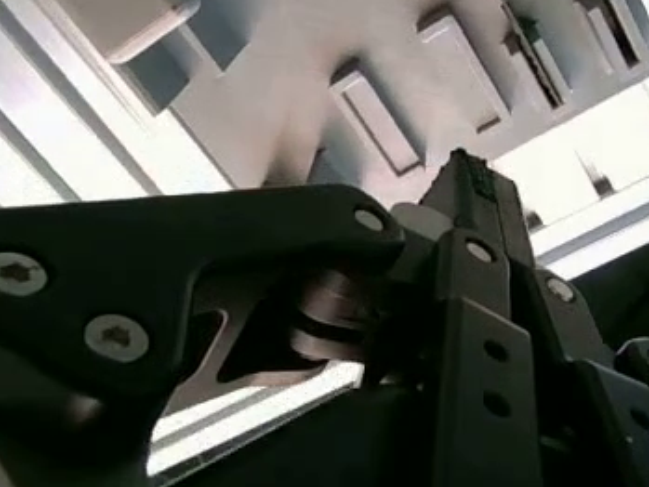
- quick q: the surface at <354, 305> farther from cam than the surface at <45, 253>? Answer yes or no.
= Yes
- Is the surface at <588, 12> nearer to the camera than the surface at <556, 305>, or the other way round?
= surface at <556, 305>
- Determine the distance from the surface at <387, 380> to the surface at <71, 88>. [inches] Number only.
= 12.0
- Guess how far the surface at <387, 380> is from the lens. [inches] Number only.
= 4.4
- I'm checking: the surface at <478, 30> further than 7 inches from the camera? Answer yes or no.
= Yes
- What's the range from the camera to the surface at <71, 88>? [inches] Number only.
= 14.5
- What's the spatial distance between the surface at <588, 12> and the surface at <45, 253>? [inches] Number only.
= 10.4
